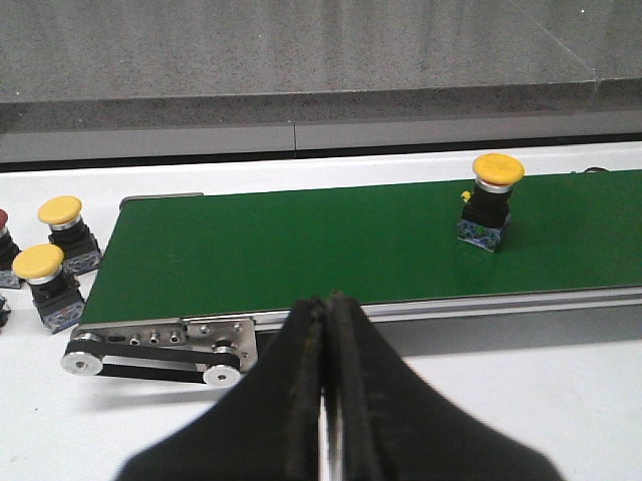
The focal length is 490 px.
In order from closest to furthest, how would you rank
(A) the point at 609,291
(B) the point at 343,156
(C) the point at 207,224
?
(A) the point at 609,291 → (C) the point at 207,224 → (B) the point at 343,156

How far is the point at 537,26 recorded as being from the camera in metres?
0.748

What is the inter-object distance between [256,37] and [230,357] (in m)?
0.520

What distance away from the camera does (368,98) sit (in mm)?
598

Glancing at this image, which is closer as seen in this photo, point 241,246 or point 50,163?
point 241,246

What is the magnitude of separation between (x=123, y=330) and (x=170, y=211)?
13.3cm

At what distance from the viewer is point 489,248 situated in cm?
41.4

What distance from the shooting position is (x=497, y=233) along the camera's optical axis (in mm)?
404

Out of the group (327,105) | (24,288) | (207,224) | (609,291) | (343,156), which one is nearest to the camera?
(609,291)

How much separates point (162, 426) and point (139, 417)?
0.020 m

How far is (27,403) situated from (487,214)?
1.290 feet

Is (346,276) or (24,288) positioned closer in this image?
(346,276)

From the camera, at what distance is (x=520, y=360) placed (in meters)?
0.414

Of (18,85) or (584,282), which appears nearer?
(584,282)

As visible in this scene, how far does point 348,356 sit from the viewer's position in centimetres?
8.8

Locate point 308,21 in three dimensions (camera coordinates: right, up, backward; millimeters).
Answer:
(-22, 312, -784)

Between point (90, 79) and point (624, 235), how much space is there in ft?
1.999

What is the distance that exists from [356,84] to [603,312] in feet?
1.184

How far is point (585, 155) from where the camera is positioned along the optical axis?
641 mm

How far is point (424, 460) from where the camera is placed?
0.059m

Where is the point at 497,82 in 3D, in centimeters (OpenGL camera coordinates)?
(21.1, 16.4, -59.8)

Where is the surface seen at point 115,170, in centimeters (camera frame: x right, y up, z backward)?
(-26.4, 6.1, -63.4)

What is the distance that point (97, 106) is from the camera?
1.922ft
